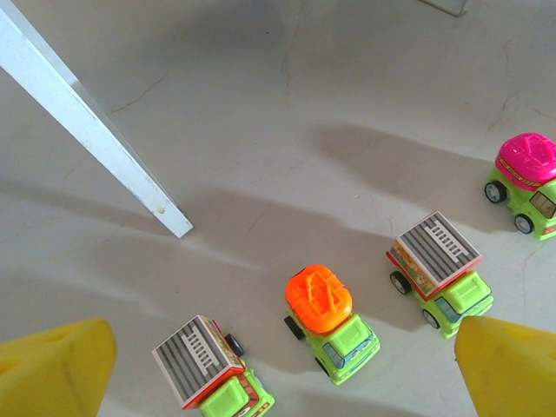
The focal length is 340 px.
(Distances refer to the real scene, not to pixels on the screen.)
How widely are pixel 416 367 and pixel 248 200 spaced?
0.134m

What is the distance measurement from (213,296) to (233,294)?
1.2 cm

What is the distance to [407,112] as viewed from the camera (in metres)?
0.239

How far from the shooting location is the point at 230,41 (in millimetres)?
306

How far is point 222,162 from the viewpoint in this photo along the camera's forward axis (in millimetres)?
241

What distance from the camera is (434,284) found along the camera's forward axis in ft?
0.483

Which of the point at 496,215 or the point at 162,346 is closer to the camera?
the point at 162,346

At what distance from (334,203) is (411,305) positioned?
0.239 ft

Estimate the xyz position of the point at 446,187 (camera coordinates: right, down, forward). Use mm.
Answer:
(103, -13, 208)

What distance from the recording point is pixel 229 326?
187 mm

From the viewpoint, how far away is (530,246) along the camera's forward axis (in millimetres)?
184

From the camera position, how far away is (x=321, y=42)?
0.288 meters

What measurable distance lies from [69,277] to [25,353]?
165 mm

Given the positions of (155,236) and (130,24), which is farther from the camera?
(130,24)

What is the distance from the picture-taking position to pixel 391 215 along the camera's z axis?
0.204 metres

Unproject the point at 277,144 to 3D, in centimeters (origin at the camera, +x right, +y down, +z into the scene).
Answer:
(-0.1, -4.5, 24.2)

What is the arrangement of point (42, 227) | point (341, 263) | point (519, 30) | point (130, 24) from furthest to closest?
point (130, 24)
point (519, 30)
point (42, 227)
point (341, 263)
